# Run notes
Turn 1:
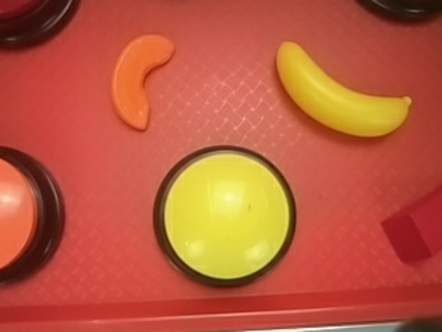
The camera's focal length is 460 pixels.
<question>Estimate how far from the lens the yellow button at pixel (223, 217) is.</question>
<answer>27.3 centimeters</answer>
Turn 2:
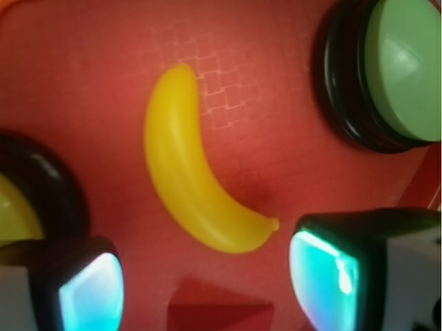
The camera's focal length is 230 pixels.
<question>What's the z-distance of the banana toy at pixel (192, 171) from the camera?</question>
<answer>9.1 centimeters</answer>
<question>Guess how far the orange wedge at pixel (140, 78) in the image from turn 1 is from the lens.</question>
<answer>31.0 centimeters</answer>
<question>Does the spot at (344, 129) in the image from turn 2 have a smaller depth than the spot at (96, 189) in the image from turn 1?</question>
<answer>yep</answer>
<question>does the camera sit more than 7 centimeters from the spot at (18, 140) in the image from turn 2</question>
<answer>yep</answer>
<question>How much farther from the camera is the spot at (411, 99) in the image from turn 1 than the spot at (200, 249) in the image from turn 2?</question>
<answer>18.8 centimeters</answer>
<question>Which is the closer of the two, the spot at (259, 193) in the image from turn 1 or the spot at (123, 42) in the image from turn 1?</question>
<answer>the spot at (259, 193) in the image from turn 1</answer>
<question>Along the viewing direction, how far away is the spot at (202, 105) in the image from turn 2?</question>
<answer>11.0 centimeters</answer>
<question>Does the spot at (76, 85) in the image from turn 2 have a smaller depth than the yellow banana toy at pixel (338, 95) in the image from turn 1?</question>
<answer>yep</answer>
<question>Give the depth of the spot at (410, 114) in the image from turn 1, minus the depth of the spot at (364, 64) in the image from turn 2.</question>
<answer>22.0 centimeters</answer>
